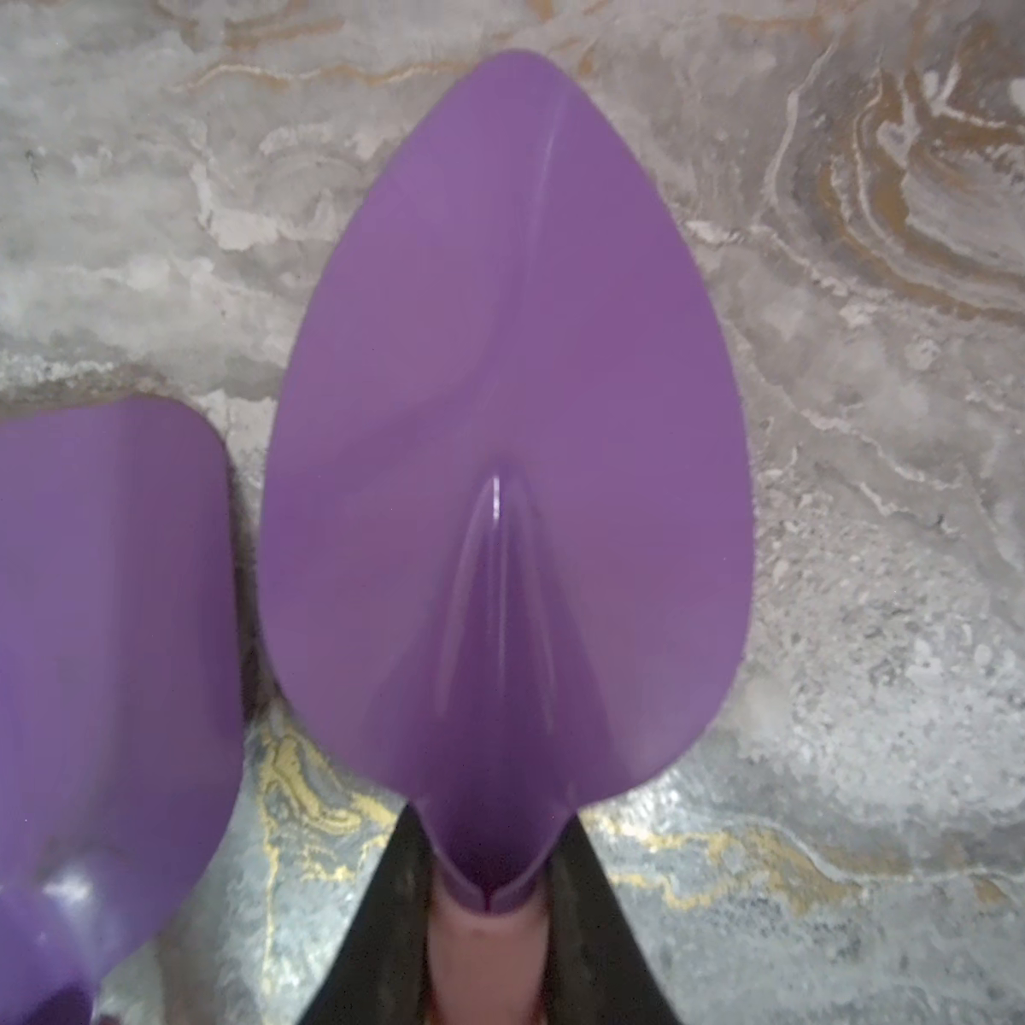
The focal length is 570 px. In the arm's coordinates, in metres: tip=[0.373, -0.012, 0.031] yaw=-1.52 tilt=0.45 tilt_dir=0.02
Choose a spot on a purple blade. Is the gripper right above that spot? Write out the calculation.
Purple blade: pixel (44, 766)
Where the gripper would land: (497, 832)
Gap right in the picture ≈ -0.074 m
Gap up in the picture ≈ 0.011 m
Picture right, in the arm's axes = (cos(yaw), sin(yaw)) = (cos(-1.52), sin(-1.52)) = (0.051, -0.999)
Picture up, in the arm's axes = (-sin(yaw), cos(yaw)) = (0.999, 0.051)
Move = gap right · picture right + gap up · picture up = -0.074 · (0.051, -0.999) + 0.011 · (0.999, 0.051) = (0.007, 0.074) m
Goal = tip + move = (0.373, -0.012) + (0.007, 0.074) = (0.380, 0.062) m
Length of the move = √(0.007² + 0.074²) = 0.074 m
Lined up (within 0.02 m)? 0.074 ≥ 0.02, so no
